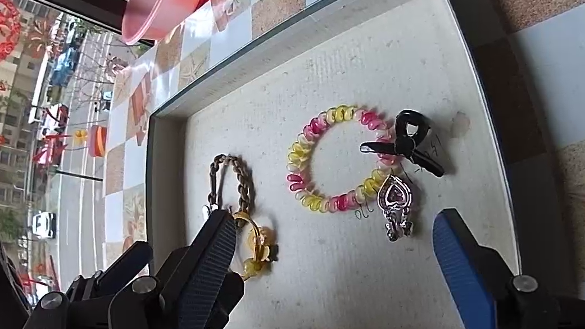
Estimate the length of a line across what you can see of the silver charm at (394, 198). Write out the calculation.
Real span ≈ 3.3 cm
Edge pixels: (388, 176), (406, 236)
Span in the image = √((406 − 388)² + (236 − 176)²) = 63 px
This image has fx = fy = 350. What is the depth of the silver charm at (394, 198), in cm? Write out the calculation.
Distance = focal length × real span / span in the image = 350 × 3.3 / 63 = 18.3 cm
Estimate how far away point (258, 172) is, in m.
0.244
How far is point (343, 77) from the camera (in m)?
0.218
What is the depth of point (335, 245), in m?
0.194
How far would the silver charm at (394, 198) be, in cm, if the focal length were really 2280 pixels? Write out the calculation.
Distance = focal length × real span / span in the image = 2280 × 3.3 / 63 = 119.4 cm
